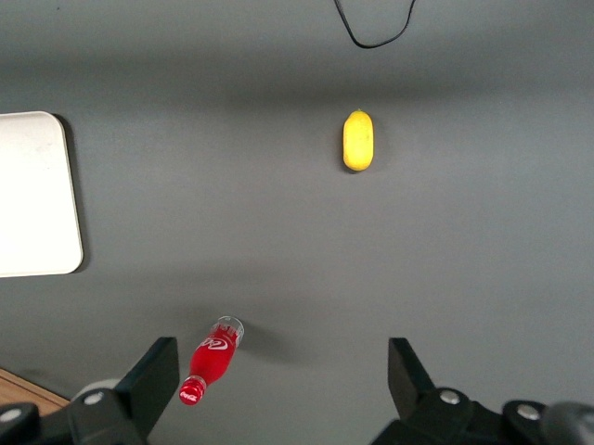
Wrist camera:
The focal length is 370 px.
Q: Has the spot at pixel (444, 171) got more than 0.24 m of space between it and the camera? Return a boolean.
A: true
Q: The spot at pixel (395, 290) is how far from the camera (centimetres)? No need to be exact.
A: 59 cm
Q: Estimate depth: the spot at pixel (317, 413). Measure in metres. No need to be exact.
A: 0.63 m
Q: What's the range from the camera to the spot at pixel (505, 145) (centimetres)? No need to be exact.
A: 55 cm
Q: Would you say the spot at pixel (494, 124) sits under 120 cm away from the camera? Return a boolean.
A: true
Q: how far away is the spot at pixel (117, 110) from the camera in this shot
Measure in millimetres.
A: 566 mm
